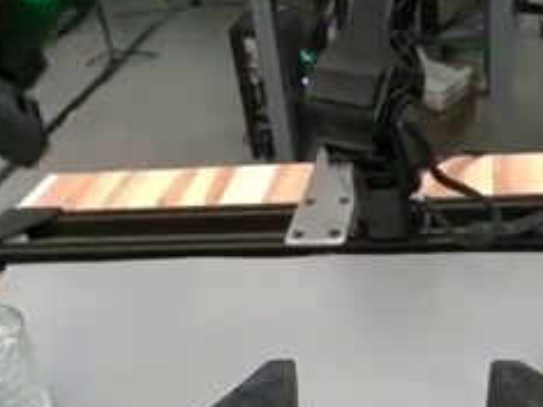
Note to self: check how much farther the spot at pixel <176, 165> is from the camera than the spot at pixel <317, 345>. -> About 243.3 cm further away.
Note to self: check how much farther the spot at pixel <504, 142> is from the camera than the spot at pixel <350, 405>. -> About 206.4 cm further away.
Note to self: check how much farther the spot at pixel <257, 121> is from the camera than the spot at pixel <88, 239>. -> About 216.4 cm further away.
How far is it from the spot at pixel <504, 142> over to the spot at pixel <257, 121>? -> 91.4 cm
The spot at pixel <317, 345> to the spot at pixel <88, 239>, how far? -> About 27.9 cm, straight-line.
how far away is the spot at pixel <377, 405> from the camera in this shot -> About 45.7 cm from the camera.
